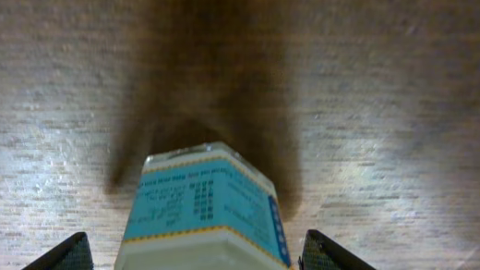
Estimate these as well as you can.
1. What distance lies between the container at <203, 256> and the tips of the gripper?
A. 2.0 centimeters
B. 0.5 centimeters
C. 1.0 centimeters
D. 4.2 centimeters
D.
